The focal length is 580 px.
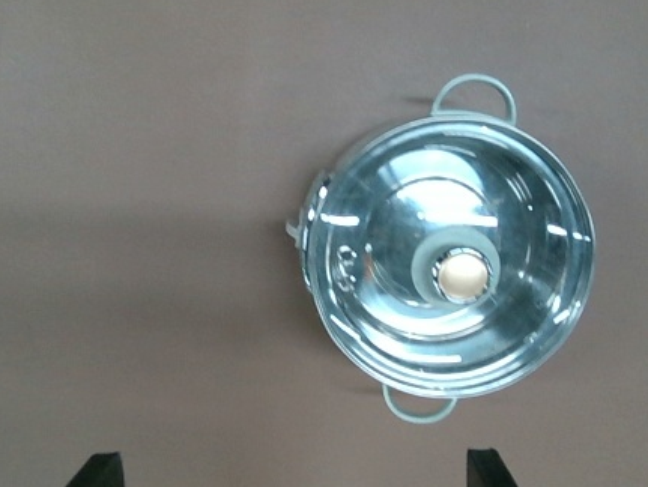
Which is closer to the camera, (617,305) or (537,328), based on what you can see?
(537,328)

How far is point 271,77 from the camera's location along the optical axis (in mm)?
598

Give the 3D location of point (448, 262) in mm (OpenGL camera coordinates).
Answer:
(94, -14, -438)

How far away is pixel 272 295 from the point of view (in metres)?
0.64

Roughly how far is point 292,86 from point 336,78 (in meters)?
0.04

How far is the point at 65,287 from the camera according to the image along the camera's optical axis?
640mm

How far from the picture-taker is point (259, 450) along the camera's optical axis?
664mm

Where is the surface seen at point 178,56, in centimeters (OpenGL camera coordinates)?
(-14.9, 19.2, -59.8)

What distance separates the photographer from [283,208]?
24.39 inches

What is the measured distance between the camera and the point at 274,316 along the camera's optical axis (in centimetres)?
63.8

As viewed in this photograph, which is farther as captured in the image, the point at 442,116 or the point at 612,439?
the point at 612,439

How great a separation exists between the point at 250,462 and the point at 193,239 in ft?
0.87

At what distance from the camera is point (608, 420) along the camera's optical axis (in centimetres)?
64.7

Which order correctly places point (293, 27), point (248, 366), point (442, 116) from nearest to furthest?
point (442, 116), point (293, 27), point (248, 366)

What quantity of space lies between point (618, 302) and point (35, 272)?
63.8cm

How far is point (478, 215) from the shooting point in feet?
1.93

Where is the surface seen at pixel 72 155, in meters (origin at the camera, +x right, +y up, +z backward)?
(-0.265, 0.093, -0.617)

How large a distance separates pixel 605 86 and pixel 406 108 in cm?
20.5

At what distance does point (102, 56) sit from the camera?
1.969 feet

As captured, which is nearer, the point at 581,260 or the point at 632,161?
the point at 581,260

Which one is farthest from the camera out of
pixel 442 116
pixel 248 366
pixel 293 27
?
pixel 248 366

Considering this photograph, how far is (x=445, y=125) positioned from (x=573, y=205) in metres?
0.13

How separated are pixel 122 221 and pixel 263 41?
24.1cm
